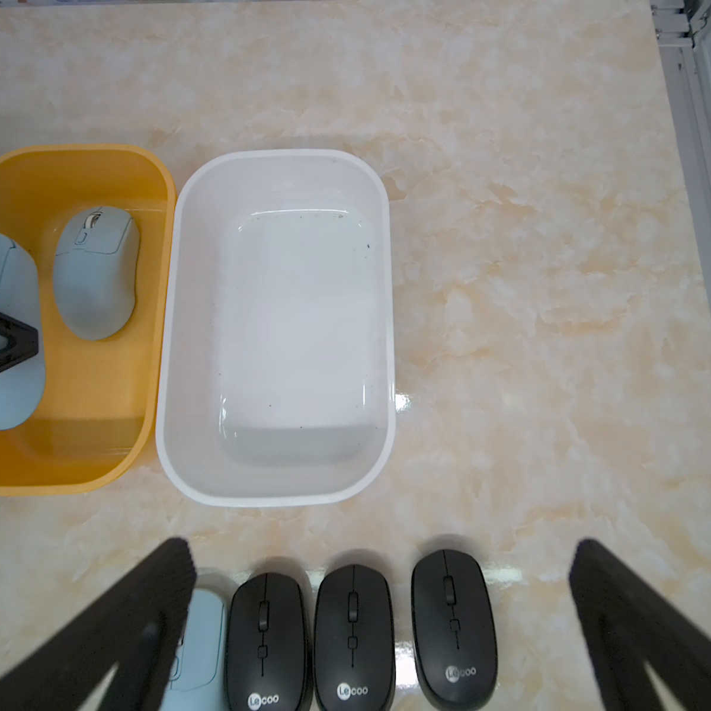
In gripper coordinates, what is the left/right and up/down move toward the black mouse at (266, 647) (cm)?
8.1 centimetres to the left and 21.1 centimetres down
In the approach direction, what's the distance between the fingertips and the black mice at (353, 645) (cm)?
about 9.5 centimetres
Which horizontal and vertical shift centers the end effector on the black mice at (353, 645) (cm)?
2.1 centimetres to the left and 20.8 centimetres down
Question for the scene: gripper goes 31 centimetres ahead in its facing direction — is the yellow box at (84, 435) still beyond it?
no
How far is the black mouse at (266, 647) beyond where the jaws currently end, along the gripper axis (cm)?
about 9.4 centimetres
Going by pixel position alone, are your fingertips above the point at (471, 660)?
yes
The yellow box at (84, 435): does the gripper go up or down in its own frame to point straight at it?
down
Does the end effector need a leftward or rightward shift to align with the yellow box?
left
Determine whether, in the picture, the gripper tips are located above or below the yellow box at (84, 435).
below
